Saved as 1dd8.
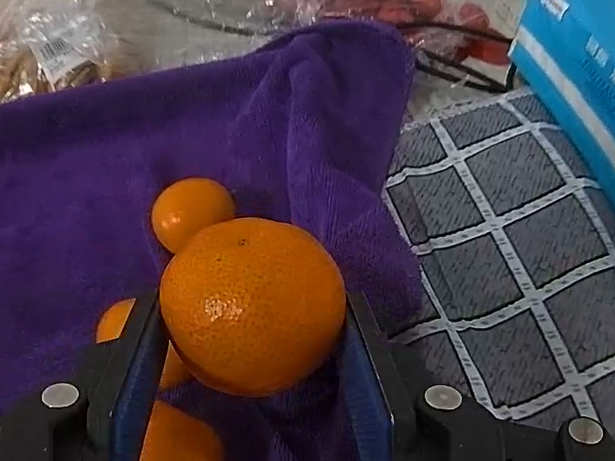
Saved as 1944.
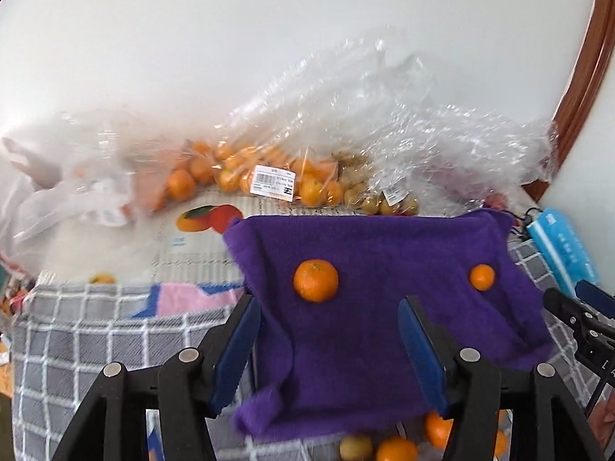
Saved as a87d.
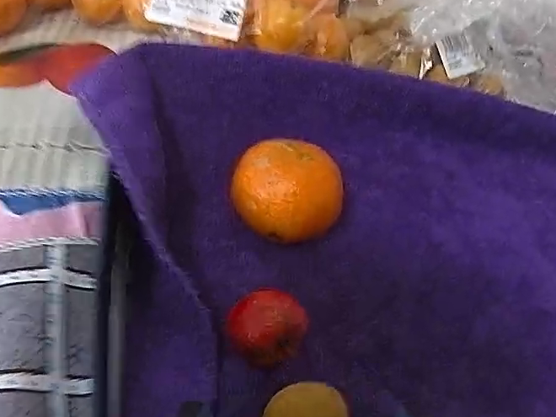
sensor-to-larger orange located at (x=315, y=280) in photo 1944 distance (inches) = 9.7
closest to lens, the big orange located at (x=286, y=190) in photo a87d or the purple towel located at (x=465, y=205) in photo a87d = big orange
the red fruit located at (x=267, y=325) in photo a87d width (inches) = 0.9
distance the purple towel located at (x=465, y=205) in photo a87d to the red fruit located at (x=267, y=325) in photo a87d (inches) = 5.4
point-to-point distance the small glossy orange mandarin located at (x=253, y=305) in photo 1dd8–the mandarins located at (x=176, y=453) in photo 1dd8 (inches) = 2.2
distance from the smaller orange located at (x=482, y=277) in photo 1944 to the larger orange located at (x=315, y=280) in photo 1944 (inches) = 7.9
